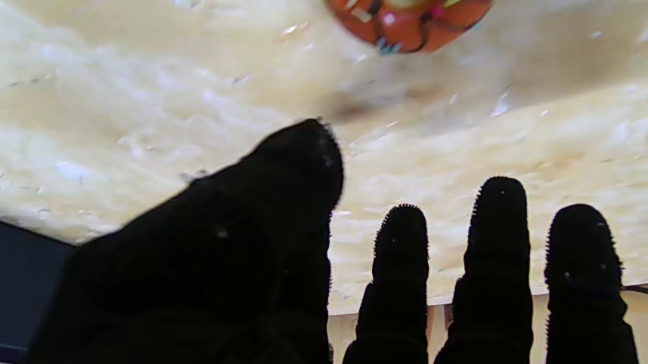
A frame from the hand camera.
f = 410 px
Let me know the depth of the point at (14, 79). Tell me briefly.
The estimated depth of the point at (14, 79) from the camera is 17.2 cm.
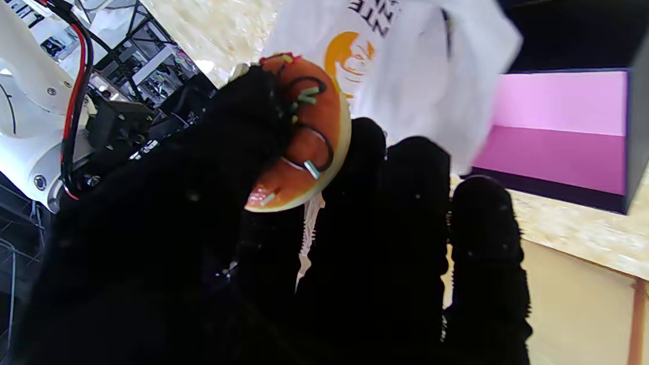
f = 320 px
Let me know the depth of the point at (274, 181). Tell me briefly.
The estimated depth of the point at (274, 181) from the camera is 9.8 cm.
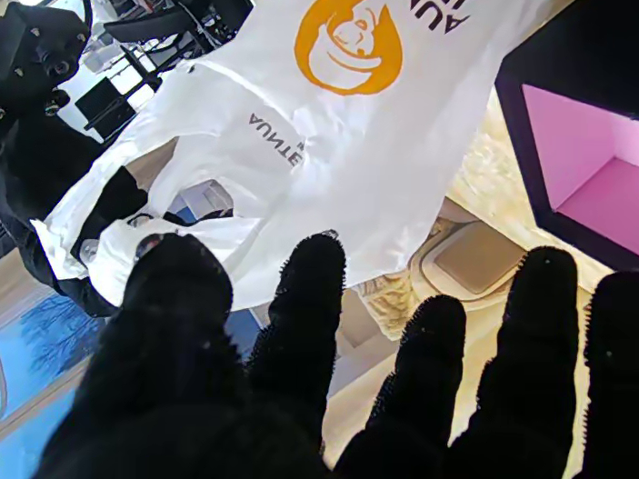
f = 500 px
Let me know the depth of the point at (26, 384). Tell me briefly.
The estimated depth of the point at (26, 384) from the camera is 83.8 cm.
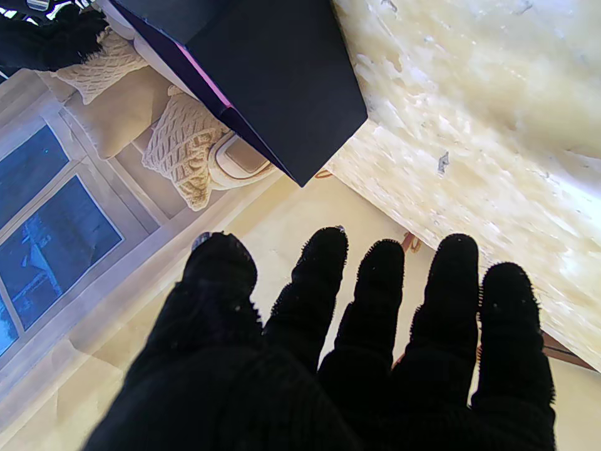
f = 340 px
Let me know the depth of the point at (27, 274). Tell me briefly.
The estimated depth of the point at (27, 274) from the camera is 65.2 cm.
